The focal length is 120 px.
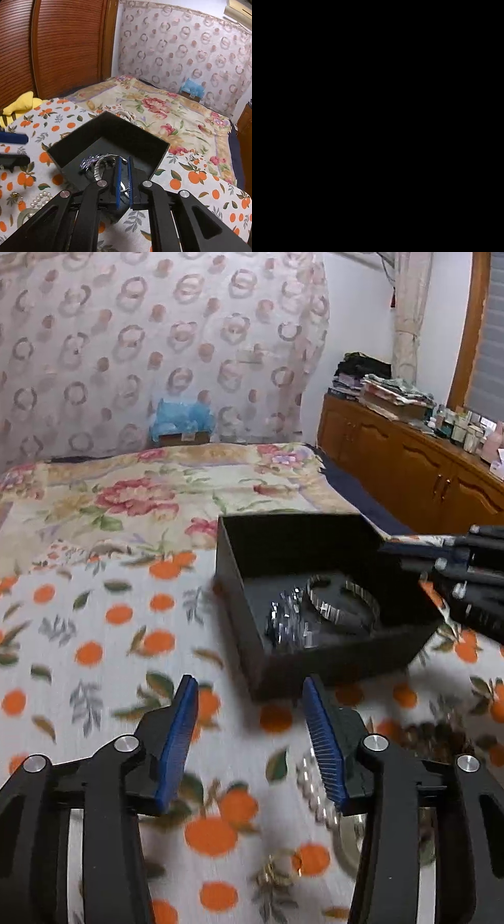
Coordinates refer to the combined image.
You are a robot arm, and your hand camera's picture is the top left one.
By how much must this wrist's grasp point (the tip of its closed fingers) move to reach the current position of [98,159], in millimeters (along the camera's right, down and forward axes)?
(-42, 10, 47)

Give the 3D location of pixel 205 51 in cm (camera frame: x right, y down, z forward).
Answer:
(116.4, -111.2, 120.4)

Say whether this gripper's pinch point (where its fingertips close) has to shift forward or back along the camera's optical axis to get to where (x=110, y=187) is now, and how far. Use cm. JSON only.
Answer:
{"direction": "back", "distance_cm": 5.2}

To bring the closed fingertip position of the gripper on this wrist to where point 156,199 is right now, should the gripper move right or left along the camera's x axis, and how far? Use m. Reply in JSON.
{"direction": "right", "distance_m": 0.019}

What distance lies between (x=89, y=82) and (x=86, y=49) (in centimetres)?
35.2

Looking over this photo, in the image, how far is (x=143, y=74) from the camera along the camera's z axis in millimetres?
1936

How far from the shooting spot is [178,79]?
5.504 ft

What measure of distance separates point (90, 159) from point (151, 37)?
203.4 centimetres

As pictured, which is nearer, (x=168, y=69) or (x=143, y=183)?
(x=143, y=183)

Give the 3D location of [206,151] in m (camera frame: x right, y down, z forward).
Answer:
(0.500, 0.154, 0.605)

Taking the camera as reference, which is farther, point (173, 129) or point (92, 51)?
point (92, 51)

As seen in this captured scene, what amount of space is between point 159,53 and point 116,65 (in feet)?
2.816

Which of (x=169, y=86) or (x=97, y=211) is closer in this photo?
(x=97, y=211)

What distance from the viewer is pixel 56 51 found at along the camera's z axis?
26.06 inches

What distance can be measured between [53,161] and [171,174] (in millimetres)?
187

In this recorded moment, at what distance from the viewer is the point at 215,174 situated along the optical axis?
1.560ft

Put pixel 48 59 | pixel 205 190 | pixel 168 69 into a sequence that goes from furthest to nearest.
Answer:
pixel 168 69
pixel 48 59
pixel 205 190

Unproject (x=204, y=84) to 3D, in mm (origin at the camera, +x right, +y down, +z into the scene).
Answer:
(1217, -647, 1479)

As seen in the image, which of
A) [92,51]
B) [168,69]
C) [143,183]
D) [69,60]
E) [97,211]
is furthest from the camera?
[168,69]

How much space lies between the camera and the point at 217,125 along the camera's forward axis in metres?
0.868

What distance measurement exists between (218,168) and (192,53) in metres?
1.636

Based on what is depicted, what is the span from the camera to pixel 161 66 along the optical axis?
1.704 metres

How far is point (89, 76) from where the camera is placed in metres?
1.113

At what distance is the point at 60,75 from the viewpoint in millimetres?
811

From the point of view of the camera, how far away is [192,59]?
1.388 metres

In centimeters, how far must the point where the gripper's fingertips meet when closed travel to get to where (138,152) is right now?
7.7

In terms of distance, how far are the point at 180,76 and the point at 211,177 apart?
184.6 centimetres
